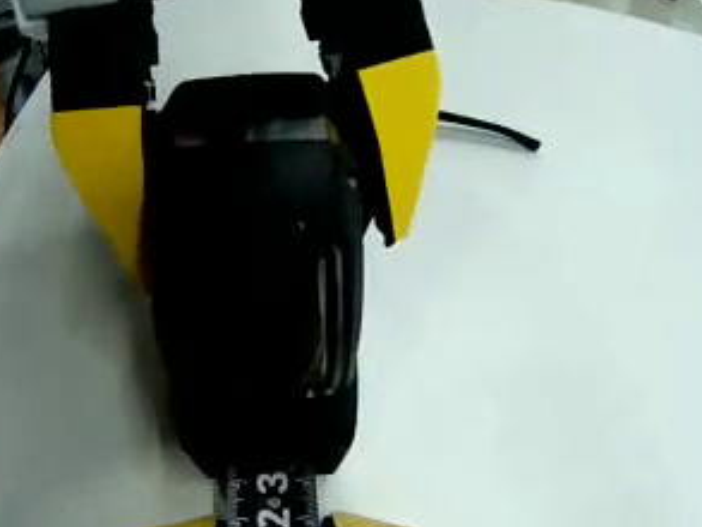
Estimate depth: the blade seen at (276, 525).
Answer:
10.5 centimeters
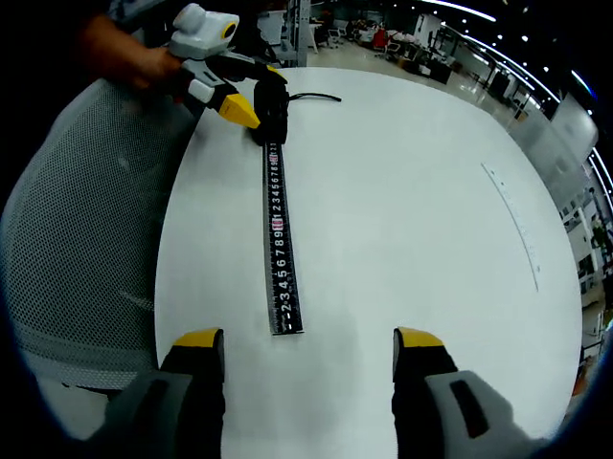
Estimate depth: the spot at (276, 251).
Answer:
18.2 centimeters
